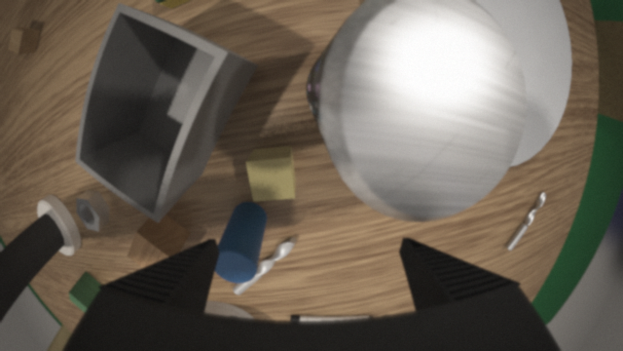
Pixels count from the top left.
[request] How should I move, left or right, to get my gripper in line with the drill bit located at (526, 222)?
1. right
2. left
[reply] 1. right
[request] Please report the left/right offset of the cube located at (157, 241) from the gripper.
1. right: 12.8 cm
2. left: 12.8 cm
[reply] 2. left: 12.8 cm
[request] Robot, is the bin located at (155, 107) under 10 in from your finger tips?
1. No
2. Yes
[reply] 2. Yes
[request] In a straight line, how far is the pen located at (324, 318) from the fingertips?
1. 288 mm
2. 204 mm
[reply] 2. 204 mm
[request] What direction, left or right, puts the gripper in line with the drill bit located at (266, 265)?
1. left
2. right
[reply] 1. left
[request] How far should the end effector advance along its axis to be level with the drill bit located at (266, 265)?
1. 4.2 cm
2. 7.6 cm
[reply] 2. 7.6 cm
